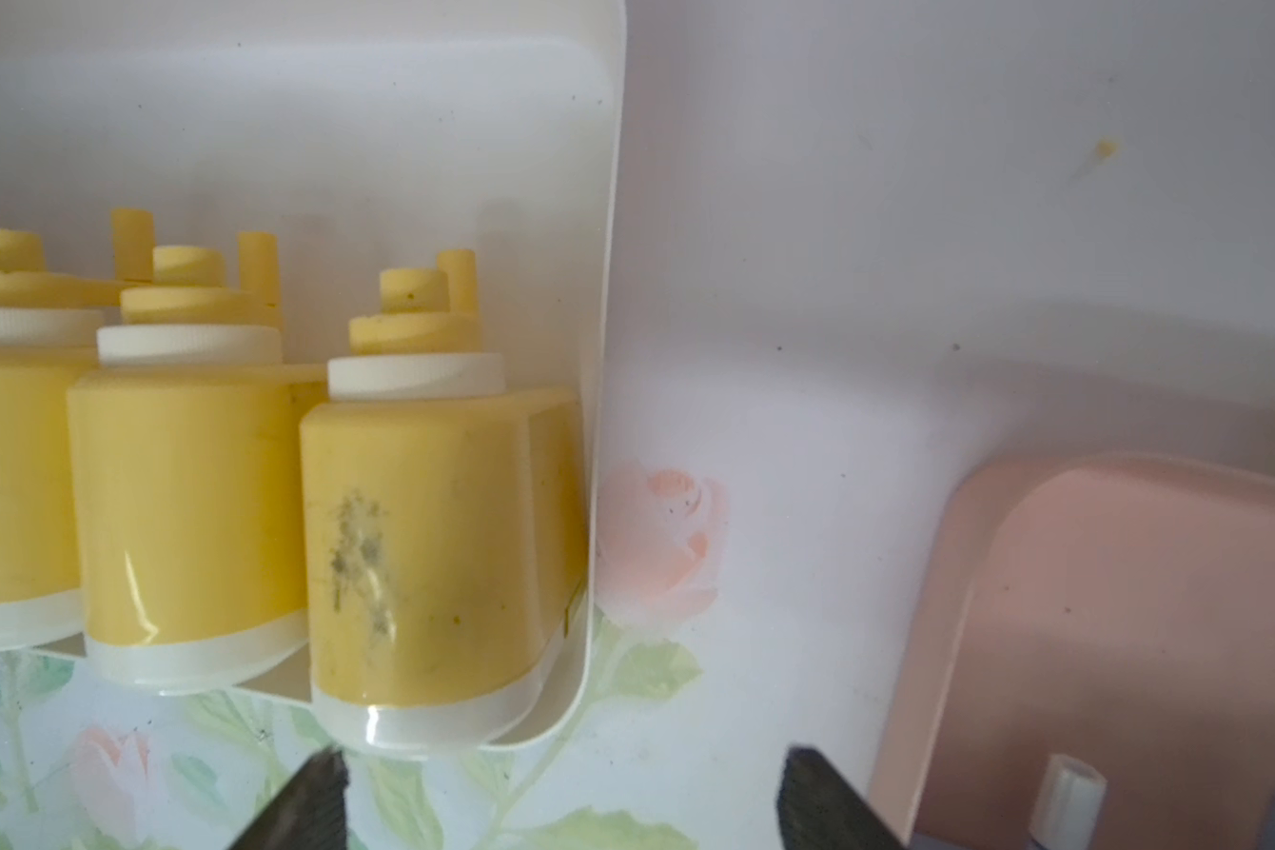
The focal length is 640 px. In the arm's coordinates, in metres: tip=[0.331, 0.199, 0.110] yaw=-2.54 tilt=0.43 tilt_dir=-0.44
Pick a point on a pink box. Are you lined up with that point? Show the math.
Pink box: pixel (1198, 606)
Where the gripper would land: (641, 557)
Gap right in the image ≈ 0.139 m
Gap up in the image ≈ 0.001 m
Image right, in the arm's axes = (cos(yaw), sin(yaw)) = (cos(-2.54), sin(-2.54)) = (-0.824, -0.566)
Image up, in the arm's axes = (-sin(yaw), cos(yaw)) = (0.566, -0.824)
Move = gap right × image right + gap up × image up = 0.139 × (-0.824, -0.566) + 0.001 × (0.566, -0.824) = (-0.114, -0.079) m
Goal = tip + move = (0.331, 0.199) + (-0.114, -0.079) = (0.217, 0.120) m
Length of the move = √((-0.114)² + (-0.079)²) = 0.139 m
Lined up (within 0.02 m)? 0.139 ≥ 0.02, so no
